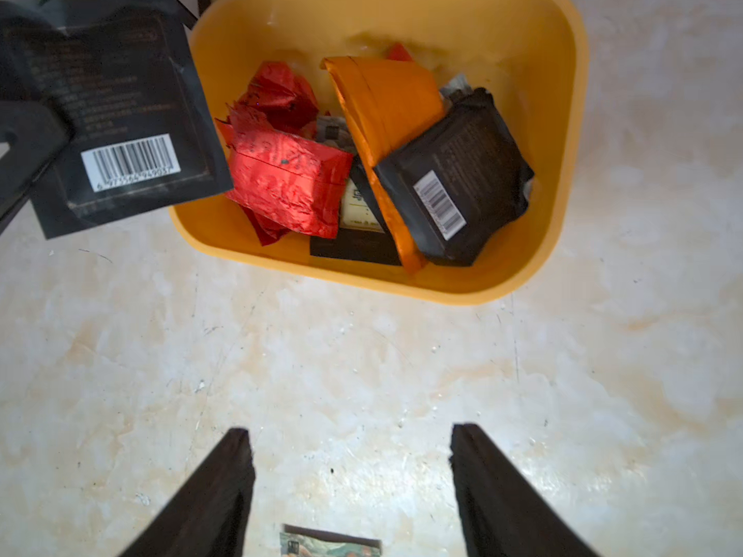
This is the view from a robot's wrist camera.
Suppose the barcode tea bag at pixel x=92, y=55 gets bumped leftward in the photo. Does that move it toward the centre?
no
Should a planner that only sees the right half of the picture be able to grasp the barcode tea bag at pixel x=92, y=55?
no
